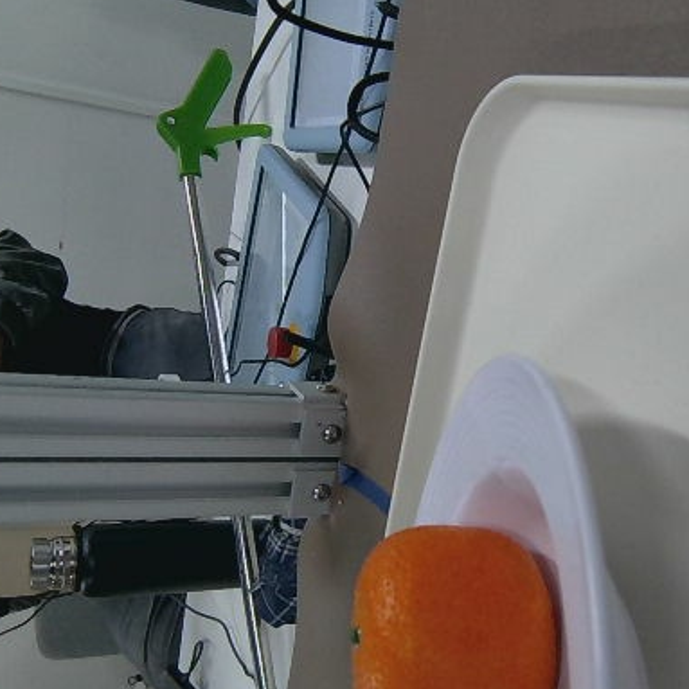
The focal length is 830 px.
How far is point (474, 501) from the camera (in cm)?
26.2
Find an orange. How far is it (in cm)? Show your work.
Location: (456, 632)
Edges: (355, 645), (556, 645)
Size in pixels = 556 - 355 = 201 px
Real size: about 5.0 cm
Distance = focal length * real size / size in pixels = 830 * 5.0 / 201 = 20.6 cm
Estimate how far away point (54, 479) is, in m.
0.369
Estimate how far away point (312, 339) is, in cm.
71.7
